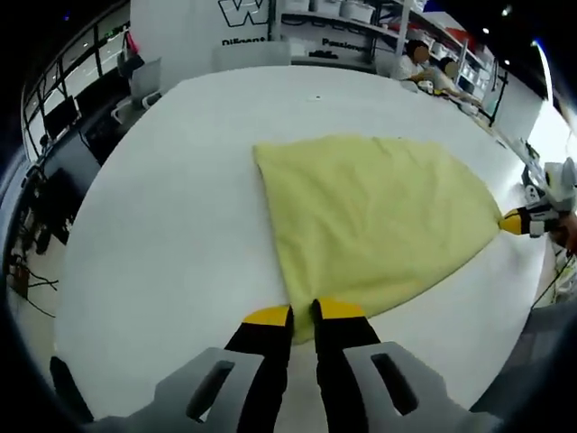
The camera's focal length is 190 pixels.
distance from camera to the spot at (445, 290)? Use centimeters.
12.5
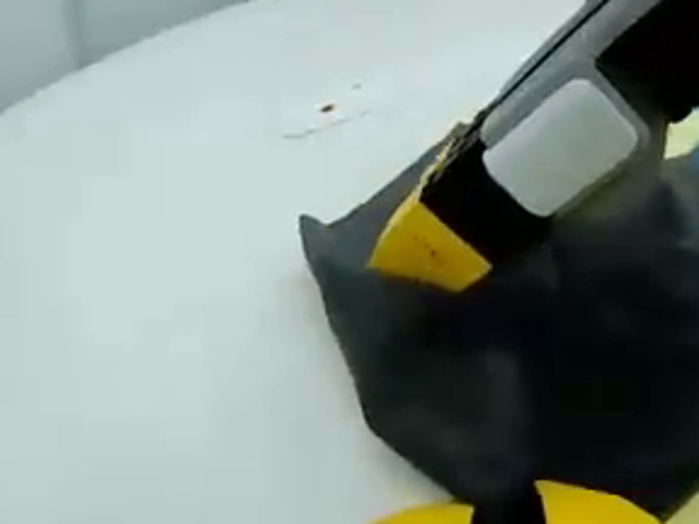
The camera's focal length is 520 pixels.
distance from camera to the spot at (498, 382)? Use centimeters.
13.6
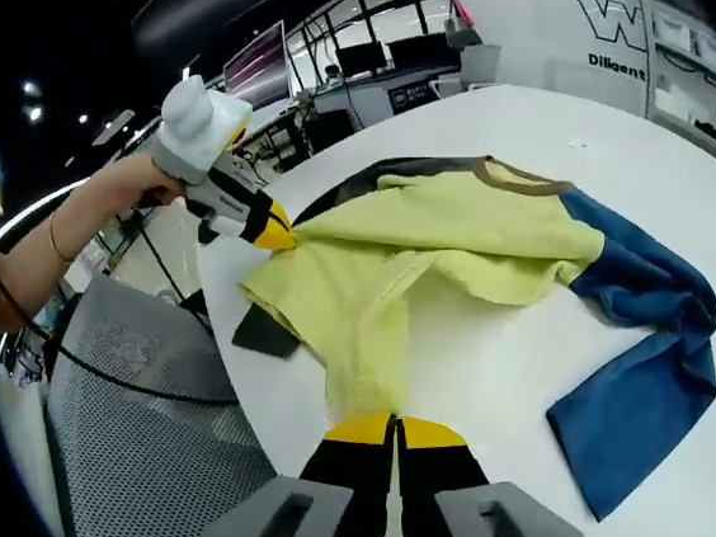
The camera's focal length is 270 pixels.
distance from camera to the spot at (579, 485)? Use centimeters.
7.0
